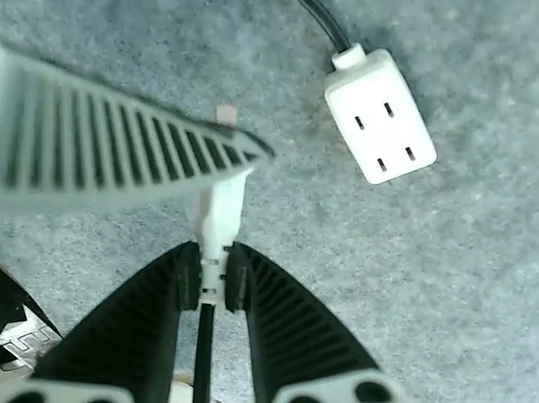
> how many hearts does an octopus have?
three
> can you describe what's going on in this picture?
a gripper with dark ribbed fingers is holding a white piece that has a black cable running from it. a white outlet block on a dark cord sits nearby on a speckled grey surface. a pale ribbed shape comes in from the left, and there's something black and white in the bottom left corner.
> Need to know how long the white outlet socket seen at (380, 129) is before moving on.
2.2 inches
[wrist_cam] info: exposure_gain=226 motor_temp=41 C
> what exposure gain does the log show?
226
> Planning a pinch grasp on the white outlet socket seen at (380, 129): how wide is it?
1.2 inches
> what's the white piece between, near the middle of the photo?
it's between the two dark ribbed gripper fingers.
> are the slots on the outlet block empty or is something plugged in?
empty, nothing plugged in
